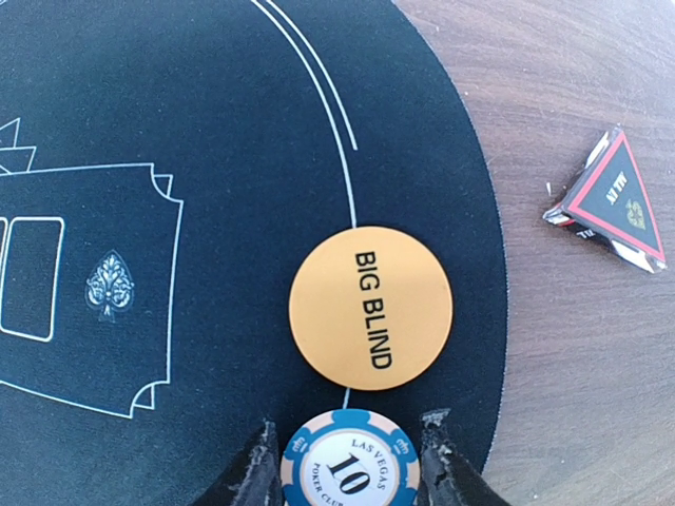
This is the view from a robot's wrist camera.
Depth reading at the spot at pixel 71,349? Answer in centimetres. 9.6
How far back from the lens is the spot at pixel 344,130? Answer in centimetres. 11.7
Let me know the depth of the spot at pixel 274,105. Answer in centimetres. 11.8
Roughly how far is the spot at pixel 274,105 from the spot at pixel 480,155 in the actual scene? Answer in centimetres. 7.5
